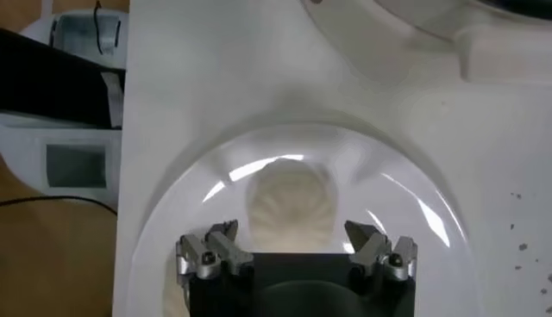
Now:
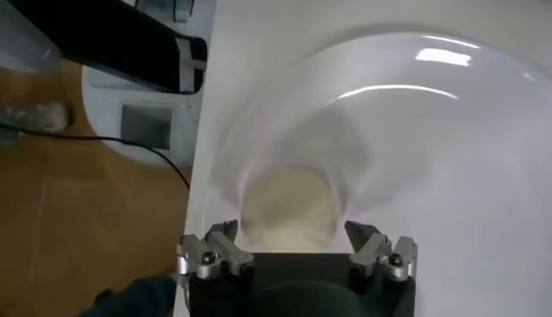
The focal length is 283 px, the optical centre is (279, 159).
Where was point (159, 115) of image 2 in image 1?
[91, 152]
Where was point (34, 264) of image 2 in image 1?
out of view
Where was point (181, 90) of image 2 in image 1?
[113, 126]
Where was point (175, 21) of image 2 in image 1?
[101, 52]
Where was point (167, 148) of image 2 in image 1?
[103, 186]
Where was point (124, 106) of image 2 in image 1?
[48, 146]
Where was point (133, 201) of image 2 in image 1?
[70, 240]
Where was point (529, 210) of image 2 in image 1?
hidden
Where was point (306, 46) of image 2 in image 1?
[215, 129]
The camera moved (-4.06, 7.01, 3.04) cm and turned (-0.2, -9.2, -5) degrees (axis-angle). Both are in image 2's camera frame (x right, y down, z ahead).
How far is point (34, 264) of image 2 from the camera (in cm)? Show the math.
In image 1: out of view, so can't triangulate
Depth by eye ≈ 116.5 cm
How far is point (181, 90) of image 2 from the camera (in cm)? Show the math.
In image 1: (113, 126)
Lens distortion: small
Without the rotation = (113, 126) rotated by (0.2, 9.2, 5) degrees = (172, 116)
Shift in y = 116 - 90 = 26 px
Pixels from centre = 116 - 159 = -43 px
Depth = (focal length × move down - pixels from centre × move ahead) / shift = (283 × 7.01 - (-43) × 3.04) / 26 = (1983.83 - (-130.72)) / 26 = 2114.55 / 26 = 81.3 cm
